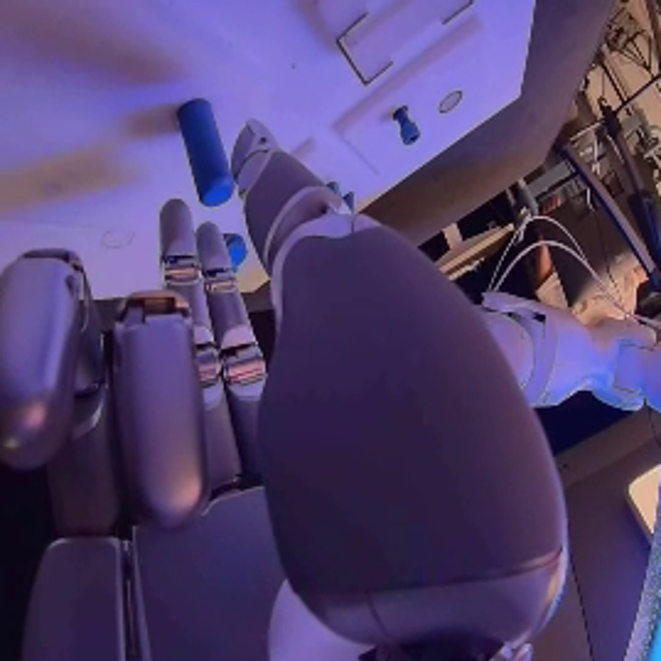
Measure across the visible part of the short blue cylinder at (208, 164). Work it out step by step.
True size: about 4.3 cm
Edge pixels: (192, 102), (219, 204)
Size in the image = sqrt((219 - 192)^2 + (204 - 102)^2) = 106 px
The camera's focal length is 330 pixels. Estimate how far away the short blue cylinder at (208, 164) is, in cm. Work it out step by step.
Depth = focal length * true size / size in the image = 330 * 4.3 / 106 = 13.4 cm
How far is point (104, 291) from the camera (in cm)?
25.9
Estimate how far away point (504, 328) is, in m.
0.34
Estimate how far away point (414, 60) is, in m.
0.18
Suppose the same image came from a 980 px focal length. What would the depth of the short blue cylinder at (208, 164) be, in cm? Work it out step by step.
Depth = focal length * true size / size in the image = 980 * 4.3 / 106 = 39.8 cm
